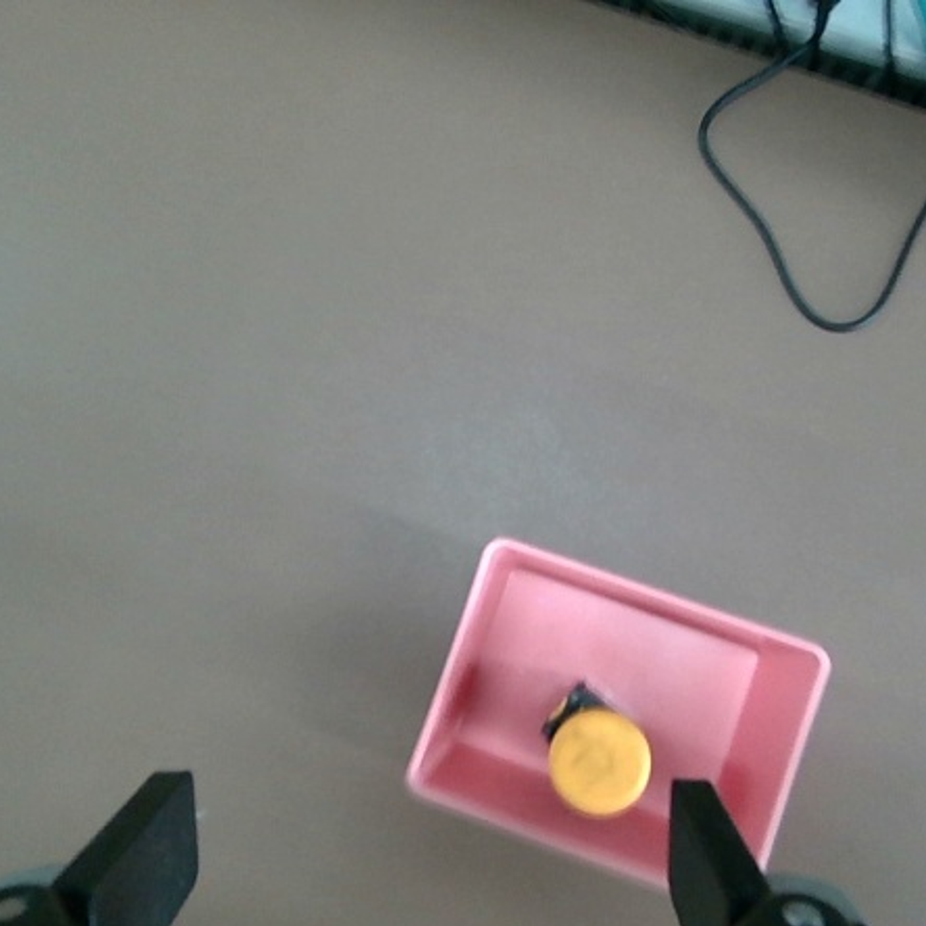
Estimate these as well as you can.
Query: What's the yellow button's width?
Result: approximately 4.0cm
Query: If I drew a straight line from the pink box located at (x=722, y=689) to the yellow button located at (x=601, y=749), how long would it be?
Result: approximately 10.4cm
Query: Where along the depth axis is the pink box, counting from the camera?
Result: approximately 38.9cm
